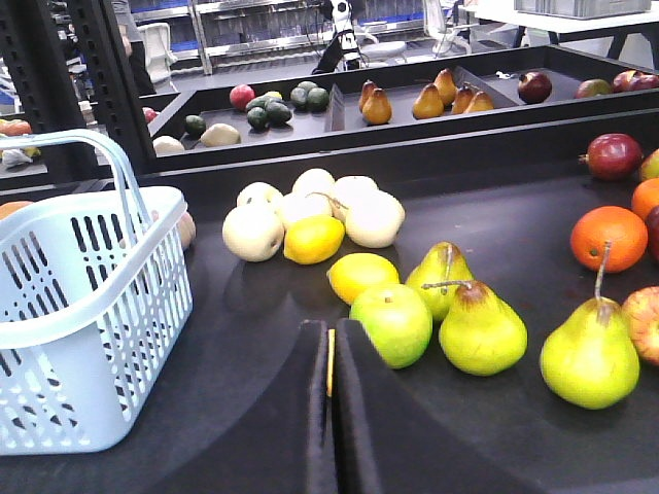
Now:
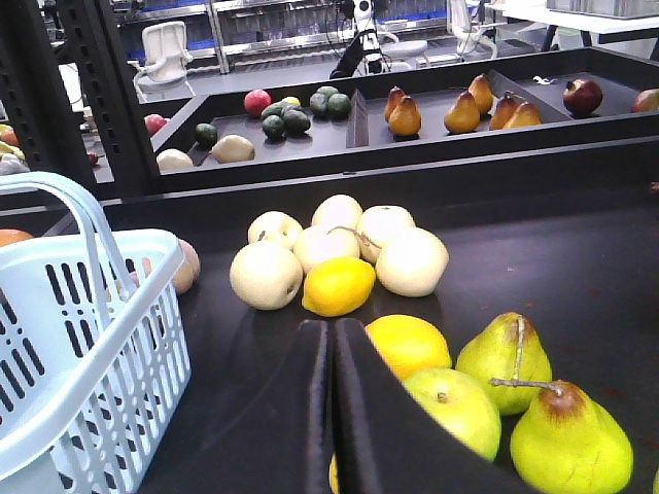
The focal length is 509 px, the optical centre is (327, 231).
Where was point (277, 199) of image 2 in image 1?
[261, 173]
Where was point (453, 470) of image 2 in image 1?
on the gripper
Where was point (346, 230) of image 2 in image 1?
[321, 195]
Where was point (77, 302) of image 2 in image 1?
[97, 249]
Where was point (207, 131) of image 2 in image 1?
[196, 122]
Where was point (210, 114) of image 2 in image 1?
[198, 107]
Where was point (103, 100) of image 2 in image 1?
[107, 88]
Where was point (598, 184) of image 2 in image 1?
[539, 160]
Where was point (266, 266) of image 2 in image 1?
[253, 222]
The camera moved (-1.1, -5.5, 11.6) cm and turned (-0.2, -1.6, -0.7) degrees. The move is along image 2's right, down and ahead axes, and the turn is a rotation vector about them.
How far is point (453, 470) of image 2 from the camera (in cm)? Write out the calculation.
Match in image 1: it moves with the camera, so can't triangulate
Depth ≈ 6.3 cm
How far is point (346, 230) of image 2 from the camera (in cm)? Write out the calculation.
Match in image 1: (321, 195)
Lens distortion: small
Corrected for the turn = (321, 195) rotated by (0.2, 1.6, 0.7) degrees = (336, 193)
Parallax in y = 193 − 230 = -37 px
Pixels from centre = 193 − 231 = -38 px
Depth = (focal length × move down − pixels from centre × move ahead) / parallax = (509 × (-5.5) − (-38) × 11.6) / (-37) = (-2799.5 − (-440.8)) / (-37) = -2358.7 / (-37) = 63.7 cm
